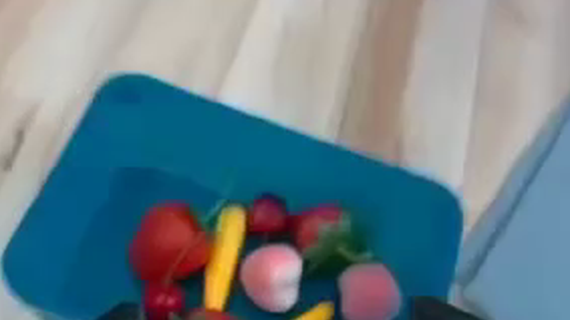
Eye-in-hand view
So how far away from us is point x=127, y=238 in this picture (centimetres)? Roughly is fine.
Answer:
That's 34 centimeters.
Which one is deeper in the image, point x=57, y=51 or point x=262, y=147?
Answer:
Point x=57, y=51 is more distant.
Depth of the tub at x=87, y=208 from the viewer (centimetres)? Roughly is fine.
Answer:
33 centimeters or so.
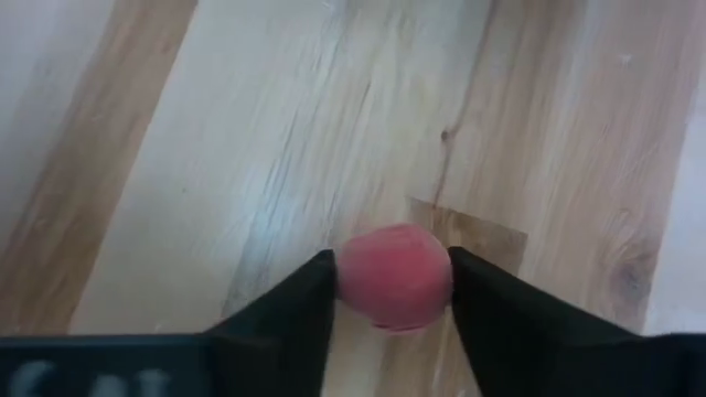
So how far away from us is the wooden table at x=277, y=132 in this picture (centimetres)? Roughly is fine.
Answer:
That's 12 centimeters.
Depth of point x=84, y=244 from the viewer (centimetres)? Roughly is fine.
Answer:
11 centimeters or so.
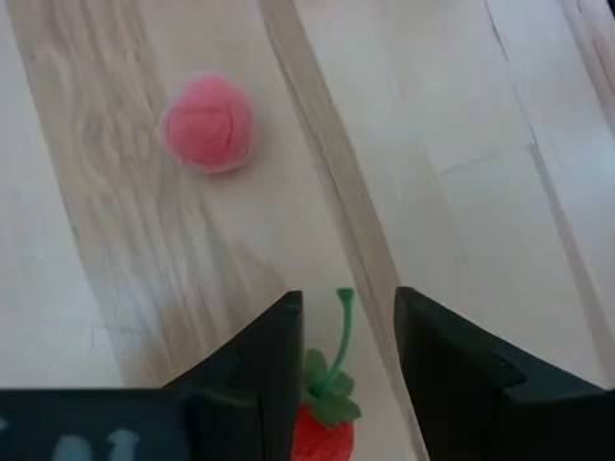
So how far away from us is the red strawberry at x=324, y=429 in this picture (centimetres)? Roughly is fine.
Answer:
That's 14 centimeters.
Depth of the pink ball at x=209, y=122 from the viewer (centimetres)? Roughly is fine.
Answer:
13 centimeters or so.
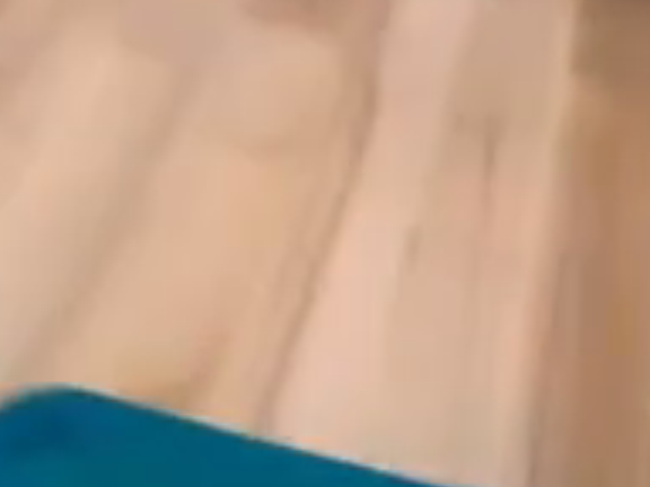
So how far away from us is point x=644, y=448 in this picture (centimetres)? Roughly is fine.
Answer:
That's 32 centimeters.
Depth of point x=523, y=468 from the viewer (centimetres)? Roughly is fine.
Answer:
31 centimeters or so.
